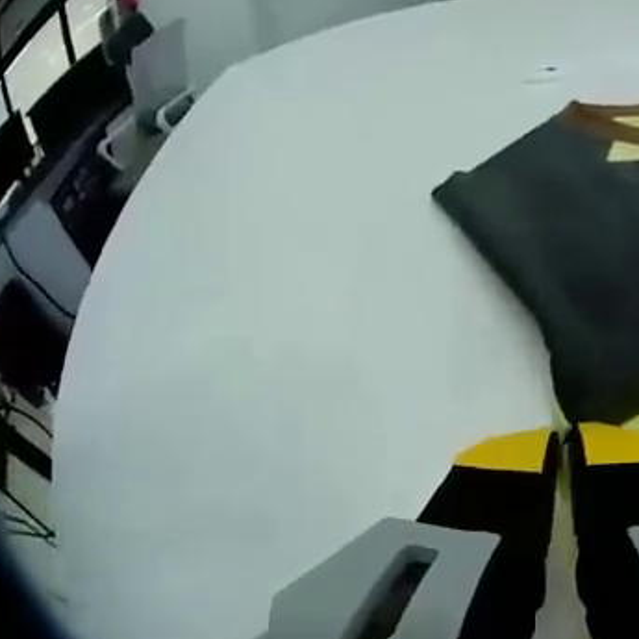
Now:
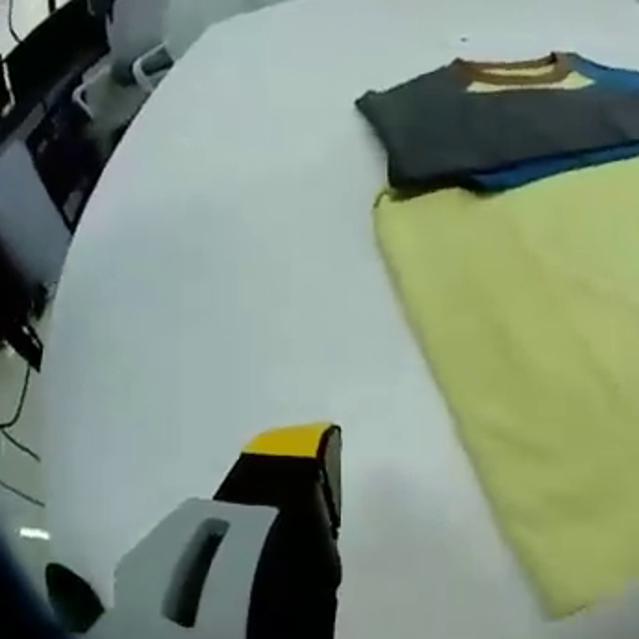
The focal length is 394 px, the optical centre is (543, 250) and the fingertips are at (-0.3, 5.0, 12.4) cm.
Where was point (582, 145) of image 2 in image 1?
out of view
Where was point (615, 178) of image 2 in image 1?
out of view
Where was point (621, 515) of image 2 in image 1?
out of view
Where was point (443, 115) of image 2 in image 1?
[595, 212]
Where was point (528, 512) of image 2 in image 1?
out of view
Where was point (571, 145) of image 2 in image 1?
out of view
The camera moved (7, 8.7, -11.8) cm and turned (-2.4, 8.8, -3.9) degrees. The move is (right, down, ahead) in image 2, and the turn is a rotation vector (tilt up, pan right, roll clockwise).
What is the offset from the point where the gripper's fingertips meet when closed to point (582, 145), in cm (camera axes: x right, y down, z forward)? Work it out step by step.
Match in image 1: out of view, so can't triangulate
Depth ≈ 29.5 cm
Right of the camera ≈ 3.0 cm
Down from the camera ≈ -8.1 cm
Offset = (right, down, depth) − fingertips = (3.0, -8.1, 29.5) − (-0.3, 5.0, 12.4) = (3.3, -13.1, 17.1) cm
Would closing now pinch that exact spot? no
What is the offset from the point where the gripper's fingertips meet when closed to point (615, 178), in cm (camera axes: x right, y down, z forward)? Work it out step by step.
Match in image 1: out of view, so can't triangulate
Depth ≈ 28.4 cm
Right of the camera ≈ 5.3 cm
Down from the camera ≈ -5.3 cm
Offset = (right, down, depth) − fingertips = (5.3, -5.3, 28.4) − (-0.3, 5.0, 12.4) = (5.6, -10.3, 16.0) cm
Would closing now pinch that exact spot? no
